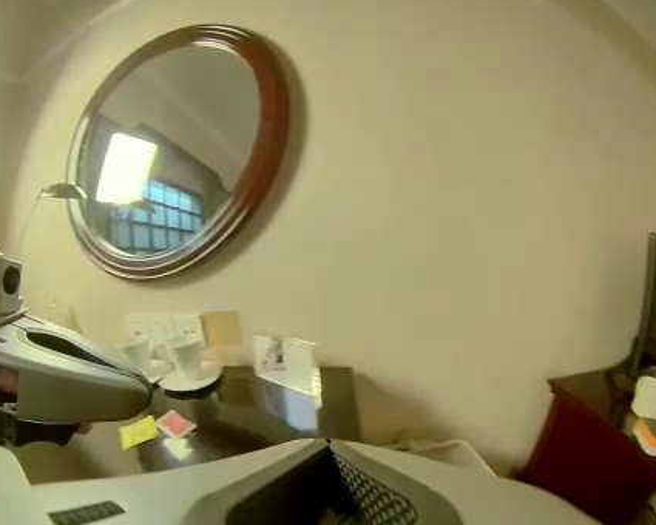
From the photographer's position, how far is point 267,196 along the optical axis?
0.554 metres

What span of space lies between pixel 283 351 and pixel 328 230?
0.944 feet

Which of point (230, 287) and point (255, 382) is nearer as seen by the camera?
point (255, 382)

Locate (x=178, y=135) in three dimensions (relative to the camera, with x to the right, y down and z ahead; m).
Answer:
(-0.391, -0.358, 0.553)

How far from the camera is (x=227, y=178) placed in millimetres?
546

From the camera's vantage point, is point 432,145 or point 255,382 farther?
point 432,145

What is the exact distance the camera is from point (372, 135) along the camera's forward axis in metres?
0.542

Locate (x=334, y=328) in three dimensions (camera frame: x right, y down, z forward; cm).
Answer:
(1.5, 15.8, 54.7)

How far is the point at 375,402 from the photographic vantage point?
0.542 metres

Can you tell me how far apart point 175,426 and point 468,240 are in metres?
0.739

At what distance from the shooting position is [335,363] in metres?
0.548

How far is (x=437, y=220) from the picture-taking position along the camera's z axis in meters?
0.535

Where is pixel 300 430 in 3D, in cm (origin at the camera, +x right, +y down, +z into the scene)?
(-4.7, 26.8, 31.2)

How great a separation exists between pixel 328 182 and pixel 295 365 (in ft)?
1.349

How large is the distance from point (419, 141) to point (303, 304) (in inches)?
19.11

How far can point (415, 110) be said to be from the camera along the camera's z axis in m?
0.537

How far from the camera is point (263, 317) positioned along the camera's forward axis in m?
0.556

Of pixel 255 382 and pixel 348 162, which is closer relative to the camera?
pixel 255 382

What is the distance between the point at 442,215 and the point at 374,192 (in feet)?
0.557

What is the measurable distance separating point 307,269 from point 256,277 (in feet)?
0.416

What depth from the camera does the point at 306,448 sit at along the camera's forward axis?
82mm
